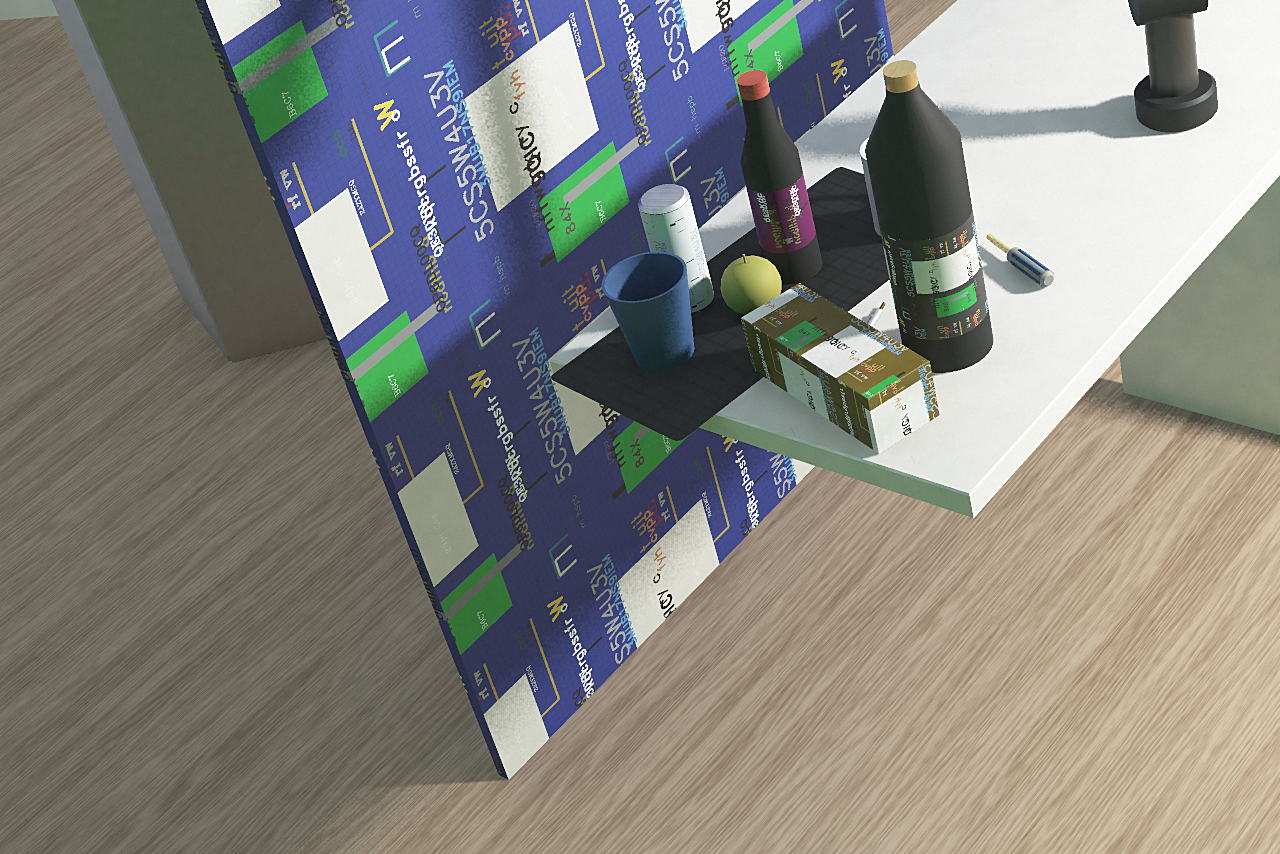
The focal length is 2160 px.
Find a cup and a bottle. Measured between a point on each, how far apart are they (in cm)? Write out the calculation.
Cup: pixel (652, 308), depth ≈ 212.6 cm
Bottle: pixel (776, 186), depth ≈ 218.3 cm
Difference across the image ≈ 17.8 cm
Depth difference = 218.3 - 212.6 = 5.7 cm
Total distance = sqrt(difference across the image^2 + depth difference^2) = sqrt(17.8^2 + 5.7^2) = 18.7 cm
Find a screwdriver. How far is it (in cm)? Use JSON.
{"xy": [1025, 263], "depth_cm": 216.0}
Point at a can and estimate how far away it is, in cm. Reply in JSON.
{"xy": [677, 237], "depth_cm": 219.2}
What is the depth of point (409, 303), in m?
2.57
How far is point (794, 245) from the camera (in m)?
2.23
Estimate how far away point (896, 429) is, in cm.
200.4
